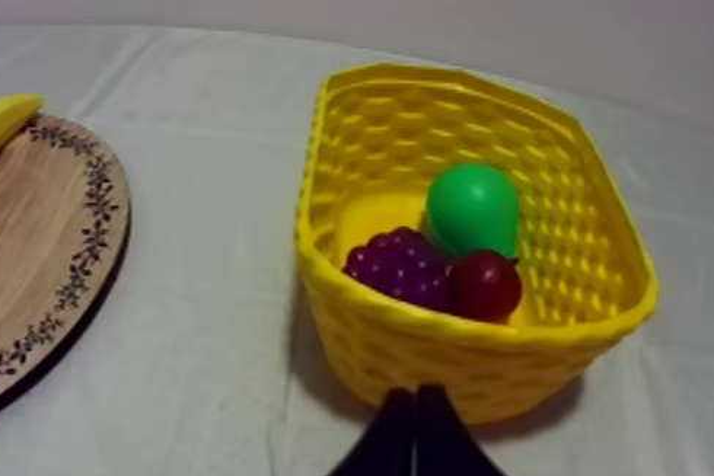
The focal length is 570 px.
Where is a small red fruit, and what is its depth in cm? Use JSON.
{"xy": [484, 278], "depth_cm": 34.2}
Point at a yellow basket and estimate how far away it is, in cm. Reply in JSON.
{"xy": [413, 120], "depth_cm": 39.2}
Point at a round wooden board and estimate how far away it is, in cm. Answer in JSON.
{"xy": [18, 281], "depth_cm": 28.5}
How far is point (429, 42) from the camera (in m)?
0.610
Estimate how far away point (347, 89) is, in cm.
34.4
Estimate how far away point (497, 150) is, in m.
0.409
